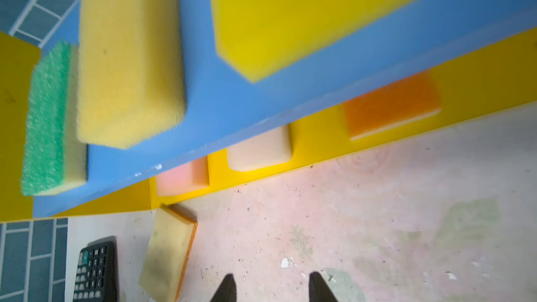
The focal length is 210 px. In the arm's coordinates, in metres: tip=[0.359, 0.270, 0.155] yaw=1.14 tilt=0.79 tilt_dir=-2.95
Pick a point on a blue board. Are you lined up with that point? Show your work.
Blue board: pixel (475, 7)
Where the gripper would land, going straight down: (336, 235)
Gap right in the picture ≈ 0.079 m
Gap up in the picture ≈ 0.090 m
Picture right, in the arm's axes = (cos(yaw), sin(yaw)) = (cos(1.14), sin(1.14)) = (0.418, 0.909)
Picture up, in the arm's axes = (-sin(yaw), cos(yaw)) = (-0.909, 0.418)
Move = gap right · picture right + gap up · picture up = 0.079 · (0.418, 0.909) + 0.090 · (-0.909, 0.418) = (-0.049, 0.109) m
Goal = tip + move = (0.359, 0.270) + (-0.049, 0.109) = (0.310, 0.379) m
Distance to move = √((-0.049)² + 0.109²) = 0.120 m
Lined up (within 0.02 m)? 0.120 ≥ 0.02, so no
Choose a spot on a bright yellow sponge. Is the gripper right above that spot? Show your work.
Bright yellow sponge: pixel (131, 68)
Where the gripper would land, going straight down: (336, 235)
Gap right in the picture ≈ -0.055 m
Gap up in the picture ≈ 0.096 m
Picture right, in the arm's axes = (cos(yaw), sin(yaw)) = (cos(1.14), sin(1.14)) = (0.418, 0.909)
Picture up, in the arm's axes = (-sin(yaw), cos(yaw)) = (-0.909, 0.418)
Move = gap right · picture right + gap up · picture up = -0.055 · (0.418, 0.909) + 0.096 · (-0.909, 0.418) = (-0.110, -0.010) m
Goal = tip + move = (0.359, 0.270) + (-0.110, -0.010) = (0.249, 0.260) m
Distance to move = √((-0.110)² + (-0.010)²) = 0.110 m
Lined up (within 0.02 m)? 0.110 ≥ 0.02, so no
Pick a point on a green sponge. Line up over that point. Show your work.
Green sponge: pixel (54, 162)
Where the gripper would land, going straight down: (336, 235)
Gap right in the picture ≈ -0.171 m
Gap up in the picture ≈ 0.062 m
Picture right, in the arm's axes = (cos(yaw), sin(yaw)) = (cos(1.14), sin(1.14)) = (0.418, 0.909)
Picture up, in the arm's axes = (-sin(yaw), cos(yaw)) = (-0.909, 0.418)
Move = gap right · picture right + gap up · picture up = -0.171 · (0.418, 0.909) + 0.062 · (-0.909, 0.418) = (-0.128, -0.130) m
Goal = tip + move = (0.359, 0.270) + (-0.128, -0.130) = (0.231, 0.140) m
Distance to move = √((-0.128)² + (-0.130)²) = 0.182 m
Lined up to begin with (within 0.02 m)? 0.182 ≥ 0.02, so no
